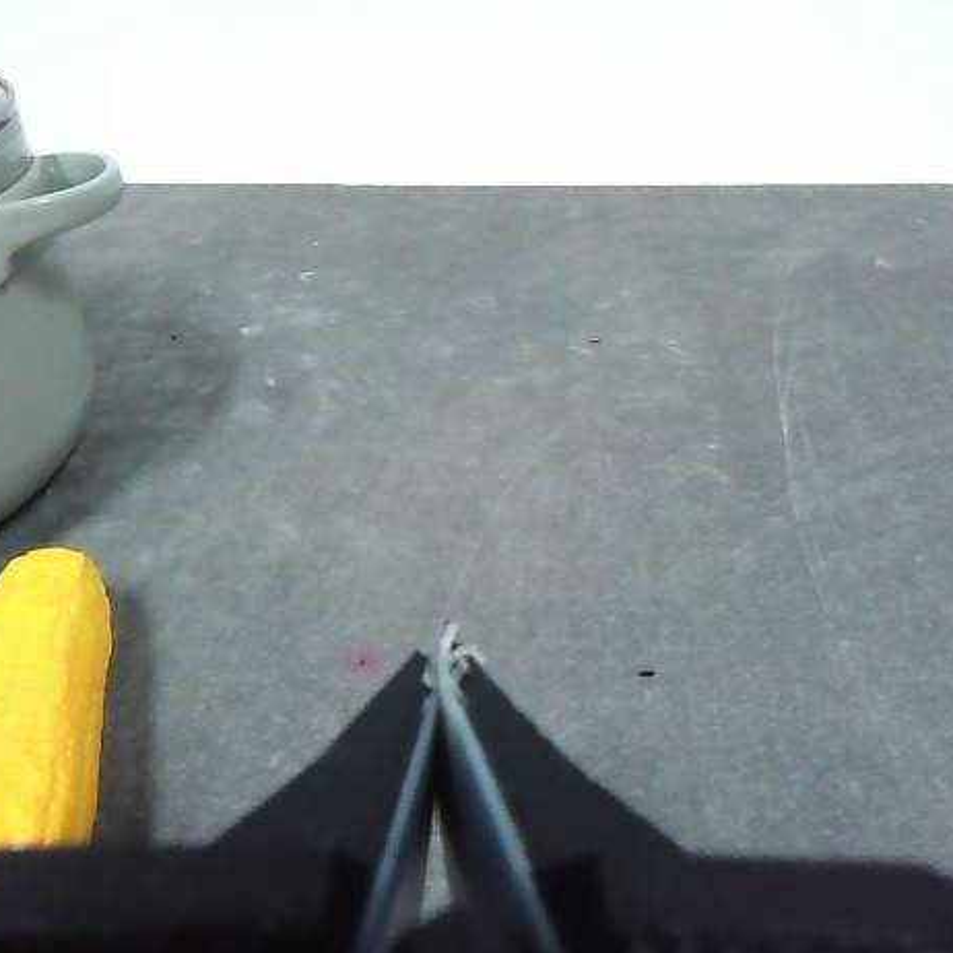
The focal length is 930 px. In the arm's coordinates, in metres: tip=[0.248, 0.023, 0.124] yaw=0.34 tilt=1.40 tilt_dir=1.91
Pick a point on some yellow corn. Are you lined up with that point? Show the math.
Yellow corn: pixel (9, 768)
Going straight down, the gripper lands: below the picture
Gap right in the picture ≈ -0.096 m
Gap up in the picture ≈ 0.046 m
Picture right, in the arm's axes = (cos(yaw), sin(yaw)) = (cos(0.34), sin(0.34)) = (0.943, 0.333)
Picture up, in the arm's axes = (-sin(yaw), cos(yaw)) = (-0.333, 0.943)
Move = gap right · picture right + gap up · picture up = -0.096 · (0.943, 0.333) + 0.046 · (-0.333, 0.943) = (-0.106, 0.011) m
Target = tip + move = (0.248, 0.023) + (-0.106, 0.011) = (0.142, 0.034) m
Length of the move = √((-0.106)² + 0.011²) = 0.107 m
Lined up (within 0.02 m)? 0.107 ≥ 0.02, so no
